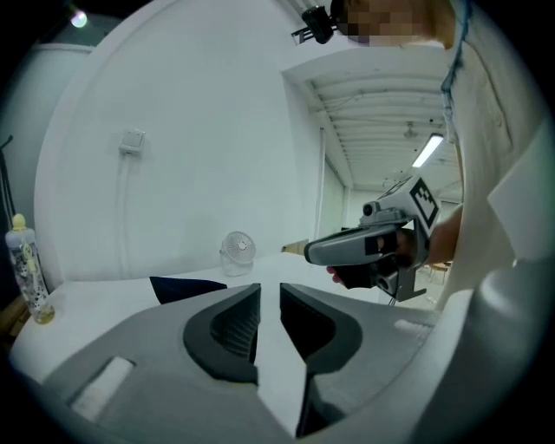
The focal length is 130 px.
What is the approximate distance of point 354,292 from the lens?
0.404 m

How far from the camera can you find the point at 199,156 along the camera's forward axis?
54.2cm

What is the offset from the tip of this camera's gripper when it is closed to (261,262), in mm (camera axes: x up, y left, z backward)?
(-177, 76, -582)

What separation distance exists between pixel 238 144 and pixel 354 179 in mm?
5358

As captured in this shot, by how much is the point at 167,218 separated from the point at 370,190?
5.707 m

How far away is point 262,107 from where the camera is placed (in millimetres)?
811

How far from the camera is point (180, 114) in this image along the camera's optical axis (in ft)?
1.383

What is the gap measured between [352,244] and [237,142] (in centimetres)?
80.9

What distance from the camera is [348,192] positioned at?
4580mm

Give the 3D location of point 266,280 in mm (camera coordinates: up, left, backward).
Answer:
(-245, 30, -502)

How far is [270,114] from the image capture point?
0.886m

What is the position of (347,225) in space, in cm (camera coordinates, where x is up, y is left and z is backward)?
(-17.8, -258.9, -428.9)

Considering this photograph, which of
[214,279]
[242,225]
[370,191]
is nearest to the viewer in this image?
[214,279]

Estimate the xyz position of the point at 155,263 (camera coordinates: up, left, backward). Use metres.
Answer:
(-0.181, 0.495, -0.425)

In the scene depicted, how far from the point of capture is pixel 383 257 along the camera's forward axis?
4.88 inches

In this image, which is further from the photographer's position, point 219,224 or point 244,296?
point 219,224

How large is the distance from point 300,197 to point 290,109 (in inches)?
37.23

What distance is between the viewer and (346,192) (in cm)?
461.5

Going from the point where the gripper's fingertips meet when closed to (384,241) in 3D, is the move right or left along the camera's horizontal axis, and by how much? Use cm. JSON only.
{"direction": "right", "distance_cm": 11.6}

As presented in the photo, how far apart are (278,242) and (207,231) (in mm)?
652

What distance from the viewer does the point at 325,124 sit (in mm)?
1846

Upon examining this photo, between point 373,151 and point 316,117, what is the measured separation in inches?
73.97

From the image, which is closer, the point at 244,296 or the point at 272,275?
the point at 244,296

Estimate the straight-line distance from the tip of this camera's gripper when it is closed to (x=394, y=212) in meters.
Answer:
0.152

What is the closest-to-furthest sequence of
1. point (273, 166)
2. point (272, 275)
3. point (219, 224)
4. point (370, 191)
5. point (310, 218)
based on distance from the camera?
point (272, 275)
point (219, 224)
point (273, 166)
point (310, 218)
point (370, 191)

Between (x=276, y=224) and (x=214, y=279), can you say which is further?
(x=276, y=224)

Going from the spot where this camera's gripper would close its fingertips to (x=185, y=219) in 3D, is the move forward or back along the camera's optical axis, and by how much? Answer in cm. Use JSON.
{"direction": "forward", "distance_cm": 41.5}
